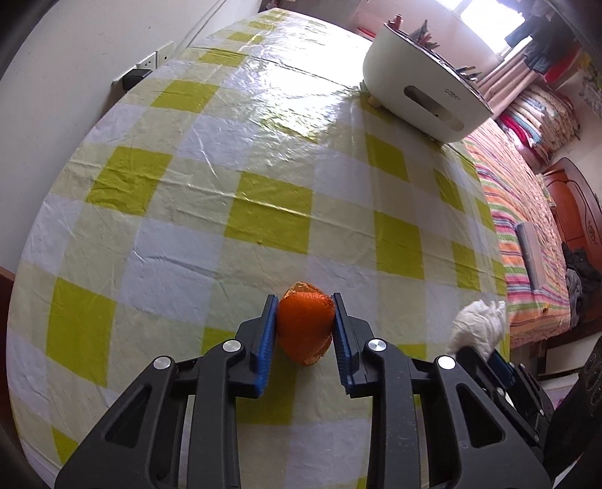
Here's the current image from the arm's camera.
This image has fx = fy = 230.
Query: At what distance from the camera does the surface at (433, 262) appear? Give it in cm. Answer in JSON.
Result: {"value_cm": 20}
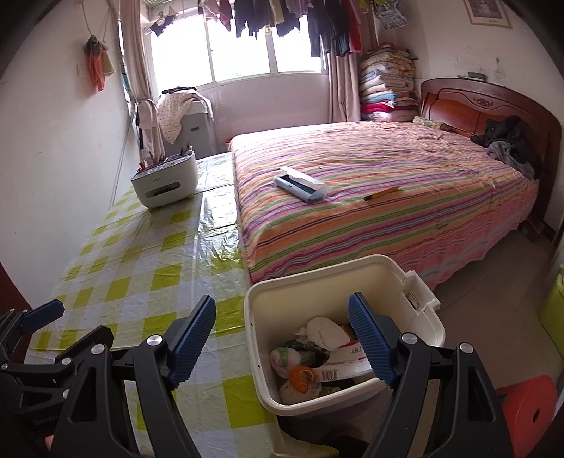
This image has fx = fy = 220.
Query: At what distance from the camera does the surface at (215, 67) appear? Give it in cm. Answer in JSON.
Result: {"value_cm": 198}
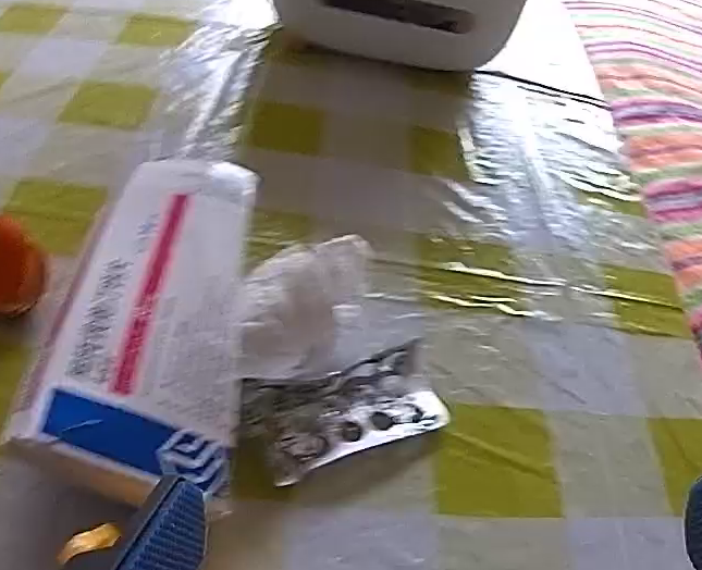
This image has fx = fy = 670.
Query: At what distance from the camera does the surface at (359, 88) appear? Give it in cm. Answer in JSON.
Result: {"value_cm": 47}
